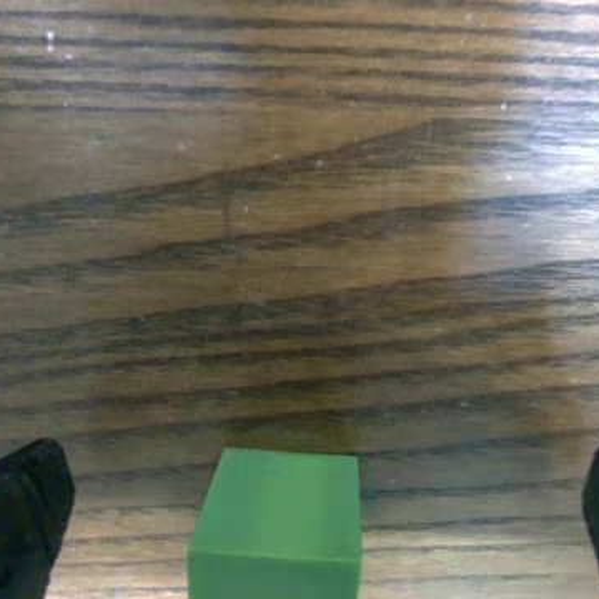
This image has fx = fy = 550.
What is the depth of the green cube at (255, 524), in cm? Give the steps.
Actual size ≈ 2.5 cm
Endpoints: (198, 524), (360, 524)
Apparent size = 360 - 198 = 162 px
Distance from the camera = focal length · actual size / apparent size = 550 · 2.5 / 162 = 8.5 cm
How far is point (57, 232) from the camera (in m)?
0.09
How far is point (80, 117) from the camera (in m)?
0.09
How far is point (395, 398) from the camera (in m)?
0.10
